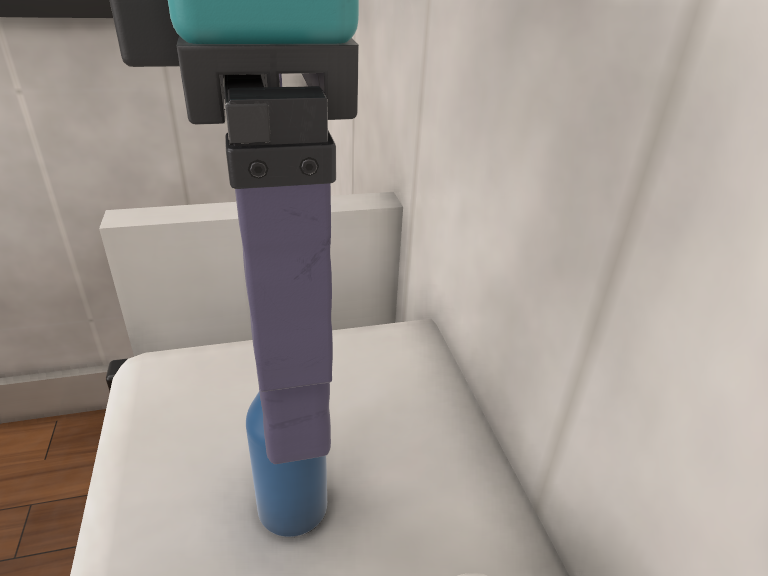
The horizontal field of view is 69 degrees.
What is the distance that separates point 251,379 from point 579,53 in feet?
1.089

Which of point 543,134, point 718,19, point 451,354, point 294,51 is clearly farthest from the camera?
point 451,354

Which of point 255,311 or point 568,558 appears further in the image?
point 568,558

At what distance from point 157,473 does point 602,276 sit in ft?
1.010

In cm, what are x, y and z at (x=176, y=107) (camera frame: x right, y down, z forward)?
(-46.8, -40.7, 125.2)

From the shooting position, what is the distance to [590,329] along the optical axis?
0.922 ft

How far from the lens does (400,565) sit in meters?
0.328

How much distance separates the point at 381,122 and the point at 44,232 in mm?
1065

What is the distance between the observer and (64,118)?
3.965 ft

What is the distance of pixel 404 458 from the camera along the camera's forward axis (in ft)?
1.289

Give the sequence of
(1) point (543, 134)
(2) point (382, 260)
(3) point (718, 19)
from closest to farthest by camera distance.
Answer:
(3) point (718, 19), (1) point (543, 134), (2) point (382, 260)

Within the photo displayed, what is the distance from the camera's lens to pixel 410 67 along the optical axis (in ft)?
1.711

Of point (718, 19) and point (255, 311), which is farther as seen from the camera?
point (718, 19)

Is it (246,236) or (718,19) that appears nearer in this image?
(246,236)

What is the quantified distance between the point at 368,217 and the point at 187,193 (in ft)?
3.015

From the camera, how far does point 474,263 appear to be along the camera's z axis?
419 mm

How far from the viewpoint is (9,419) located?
5.150 feet

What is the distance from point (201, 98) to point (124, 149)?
1.283 metres

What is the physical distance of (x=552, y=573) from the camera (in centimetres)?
32.8

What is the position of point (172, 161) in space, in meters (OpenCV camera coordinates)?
(-0.501, -0.300, 1.315)

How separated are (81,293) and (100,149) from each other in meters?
0.402

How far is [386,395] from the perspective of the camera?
44.4 cm

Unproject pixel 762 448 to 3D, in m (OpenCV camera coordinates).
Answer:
(0.129, 0.055, 0.190)
